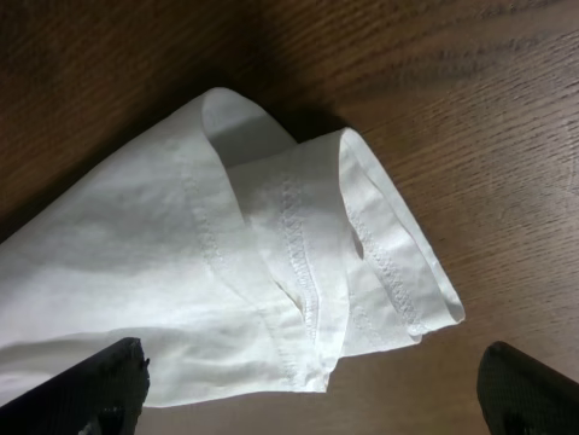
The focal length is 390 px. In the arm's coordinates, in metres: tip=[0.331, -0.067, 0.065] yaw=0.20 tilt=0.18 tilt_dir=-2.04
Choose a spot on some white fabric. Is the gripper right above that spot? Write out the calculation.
White fabric: at (212, 285)
Where the gripper would land: (335, 202)
Offset right in the image ~ -0.050 m
Offset up in the image ~ -0.035 m
Image right, in the arm's axes = (cos(yaw), sin(yaw)) = (cos(0.20), sin(0.20)) = (0.980, 0.199)
Image up, in the arm's axes = (-sin(yaw), cos(yaw)) = (-0.199, 0.980)
Move = offset right * image right + offset up * image up = -0.050 * (0.980, 0.199) + (-0.035) * (-0.199, 0.980) = (-0.042, -0.044) m
Target = tip + move = (0.331, -0.067) + (-0.042, -0.044) = (0.289, -0.111) m
Distance to move = sqrt((-0.042)**2 + (-0.044)**2) = 0.061 m
Lined up (within 0.02 m)? 0.061 >= 0.02, so no
